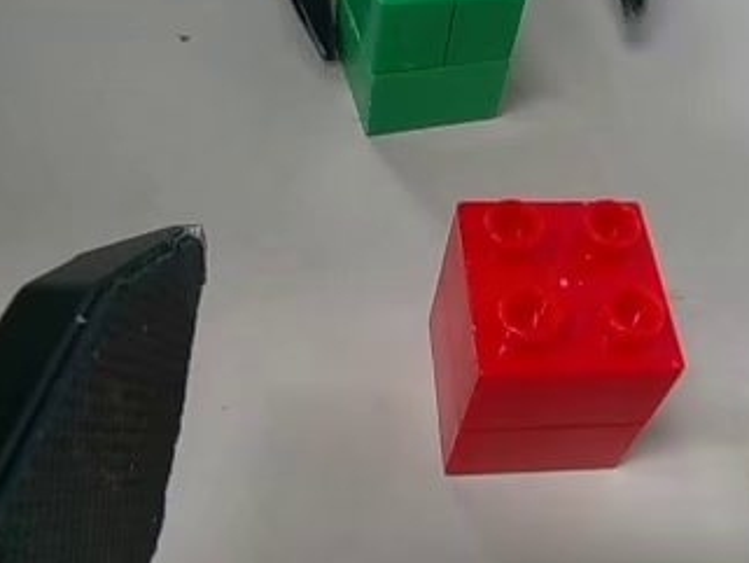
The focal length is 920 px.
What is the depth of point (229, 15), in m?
0.217
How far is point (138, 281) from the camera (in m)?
0.082
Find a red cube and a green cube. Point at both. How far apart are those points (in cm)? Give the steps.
Red cube: at (551, 330), depth ≈ 13.0 cm
Green cube: at (435, 10), depth ≈ 17.9 cm
Difference across the image ≈ 5.5 cm
Depth difference = 17.9 − 13.0 = 4.9 cm
Total distance = √(difference across the image² + depth difference²) = √(5.5² + 4.9²) = 7.4 cm
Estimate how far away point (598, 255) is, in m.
0.141
